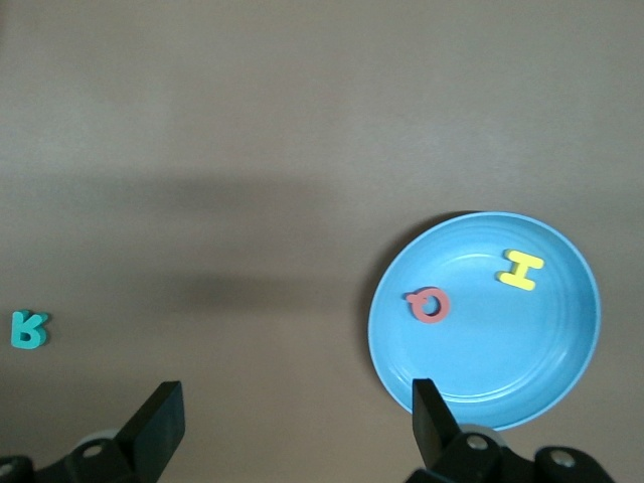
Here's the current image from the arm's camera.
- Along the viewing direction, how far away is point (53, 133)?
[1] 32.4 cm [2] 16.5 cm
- [1] 32.4 cm
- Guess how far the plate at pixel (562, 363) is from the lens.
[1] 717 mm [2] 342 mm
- [2] 342 mm
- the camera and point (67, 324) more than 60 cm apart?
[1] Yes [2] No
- [2] No
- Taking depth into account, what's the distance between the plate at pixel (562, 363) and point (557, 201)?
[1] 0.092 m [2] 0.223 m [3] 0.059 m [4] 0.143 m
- [4] 0.143 m
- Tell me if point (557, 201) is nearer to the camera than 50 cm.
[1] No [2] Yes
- [2] Yes
